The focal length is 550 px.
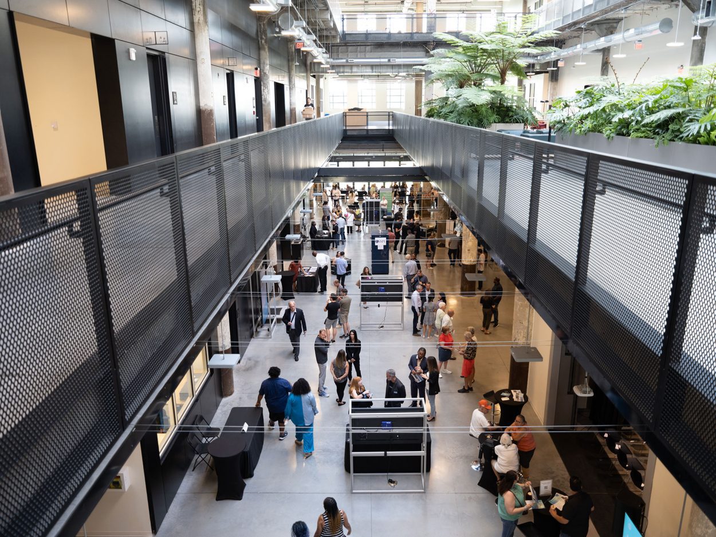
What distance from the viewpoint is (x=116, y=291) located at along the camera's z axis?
3473 mm

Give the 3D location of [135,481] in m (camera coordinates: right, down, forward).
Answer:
(-3.40, 3.25, 8.39)

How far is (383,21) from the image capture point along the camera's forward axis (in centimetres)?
4584

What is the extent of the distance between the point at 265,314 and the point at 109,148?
9.48 meters

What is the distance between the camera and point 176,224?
4586mm

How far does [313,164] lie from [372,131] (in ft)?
66.3

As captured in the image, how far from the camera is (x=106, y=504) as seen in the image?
8.55 metres

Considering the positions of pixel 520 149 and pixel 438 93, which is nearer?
pixel 520 149

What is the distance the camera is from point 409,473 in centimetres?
995

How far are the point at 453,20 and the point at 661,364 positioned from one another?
4219cm

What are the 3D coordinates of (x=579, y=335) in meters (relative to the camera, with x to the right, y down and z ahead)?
(1.92, 0.58, 4.76)

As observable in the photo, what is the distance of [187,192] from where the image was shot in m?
4.91

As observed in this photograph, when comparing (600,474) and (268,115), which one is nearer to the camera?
(600,474)

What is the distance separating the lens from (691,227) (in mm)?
3057

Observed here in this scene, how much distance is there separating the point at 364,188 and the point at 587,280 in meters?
33.0

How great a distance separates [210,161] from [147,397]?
8.72 feet

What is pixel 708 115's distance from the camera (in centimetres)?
548

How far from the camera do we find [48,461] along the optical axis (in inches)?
106

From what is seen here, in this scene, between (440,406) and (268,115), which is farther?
(268,115)

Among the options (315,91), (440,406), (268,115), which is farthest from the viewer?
(315,91)

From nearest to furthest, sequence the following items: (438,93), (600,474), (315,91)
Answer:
(600,474) → (315,91) → (438,93)

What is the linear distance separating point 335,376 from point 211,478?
311 centimetres

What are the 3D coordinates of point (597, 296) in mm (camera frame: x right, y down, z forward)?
(1949, 226, 4469)
